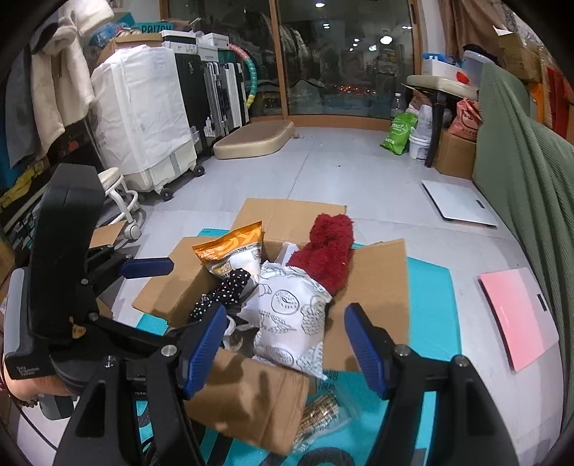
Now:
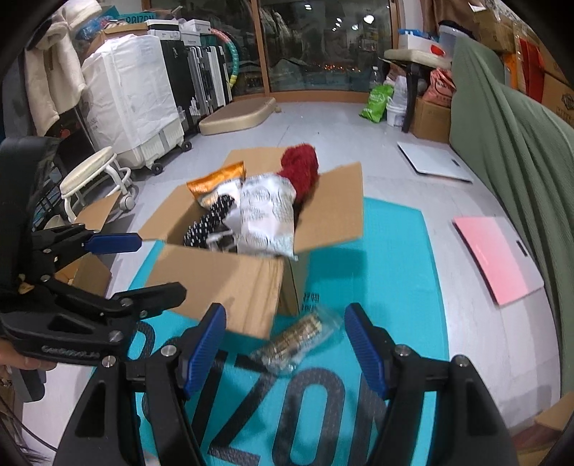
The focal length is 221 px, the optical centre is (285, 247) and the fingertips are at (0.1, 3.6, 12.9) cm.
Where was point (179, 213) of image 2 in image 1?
[186, 285]
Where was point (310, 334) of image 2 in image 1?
[325, 418]
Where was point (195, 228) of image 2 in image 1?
[203, 306]
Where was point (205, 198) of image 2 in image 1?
[215, 266]
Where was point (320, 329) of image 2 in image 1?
[337, 413]
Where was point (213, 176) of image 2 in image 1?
[225, 239]
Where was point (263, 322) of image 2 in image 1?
[283, 442]
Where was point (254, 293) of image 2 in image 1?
[275, 411]
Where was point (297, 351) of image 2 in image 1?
[311, 434]
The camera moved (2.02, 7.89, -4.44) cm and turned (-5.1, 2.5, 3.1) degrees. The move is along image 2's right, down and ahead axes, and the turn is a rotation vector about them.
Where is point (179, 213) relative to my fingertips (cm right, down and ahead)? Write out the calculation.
In image 1: (186, 285)
Lens distortion: too large to triangulate
Depth by eye ≈ 29.2 cm
Right of the camera ≈ -15.2 cm
Down from the camera ≈ -4.9 cm
Offset = (right, down, depth) − fingertips = (-15.2, -4.9, 29.2) − (0.1, 3.6, 12.9) = (-15.3, -8.5, 16.3) cm
Between the fingers? no
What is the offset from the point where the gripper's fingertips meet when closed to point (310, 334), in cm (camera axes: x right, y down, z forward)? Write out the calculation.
In image 1: (325, 418)
Lens distortion: too large to triangulate
Depth by eye ≈ 28.7 cm
Right of the camera ≈ 3.5 cm
Down from the camera ≈ 12.0 cm
Offset = (right, down, depth) − fingertips = (3.5, 12.0, 28.7) − (0.1, 3.6, 12.9) = (3.4, 8.4, 15.8) cm
Between the fingers? no
